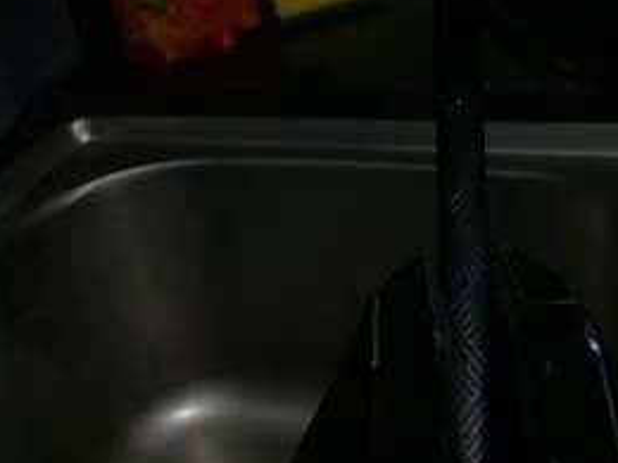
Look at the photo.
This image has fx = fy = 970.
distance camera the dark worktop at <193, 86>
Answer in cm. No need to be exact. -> Close to 58 cm.
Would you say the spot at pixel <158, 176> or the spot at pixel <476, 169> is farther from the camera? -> The spot at pixel <158, 176> is further away.
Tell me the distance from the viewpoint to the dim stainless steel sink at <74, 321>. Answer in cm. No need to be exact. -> About 56 cm from the camera.
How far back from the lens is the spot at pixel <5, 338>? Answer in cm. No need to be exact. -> The camera is 52 cm from the spot at pixel <5, 338>.
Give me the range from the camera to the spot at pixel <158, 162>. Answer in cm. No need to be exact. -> Depth: 56 cm.
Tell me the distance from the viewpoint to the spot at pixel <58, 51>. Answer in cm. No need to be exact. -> Looks like 61 cm.
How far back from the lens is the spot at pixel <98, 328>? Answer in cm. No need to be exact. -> That's 57 cm.
